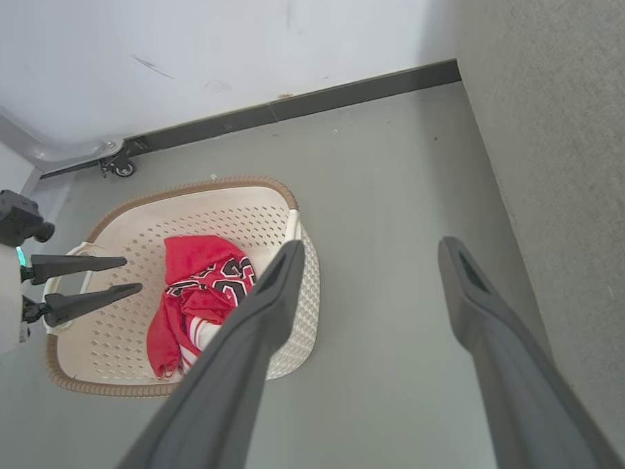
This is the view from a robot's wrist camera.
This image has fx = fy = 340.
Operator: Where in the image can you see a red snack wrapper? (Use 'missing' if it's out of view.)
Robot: missing
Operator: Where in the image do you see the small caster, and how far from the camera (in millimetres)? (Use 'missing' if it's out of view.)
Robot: [122, 169], 726mm
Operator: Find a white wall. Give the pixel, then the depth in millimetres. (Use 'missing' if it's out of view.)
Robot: [188, 46], 553mm
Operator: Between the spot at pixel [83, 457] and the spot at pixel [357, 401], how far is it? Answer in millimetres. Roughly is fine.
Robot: 390mm
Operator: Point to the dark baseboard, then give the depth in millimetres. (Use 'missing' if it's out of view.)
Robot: [325, 102], 635mm
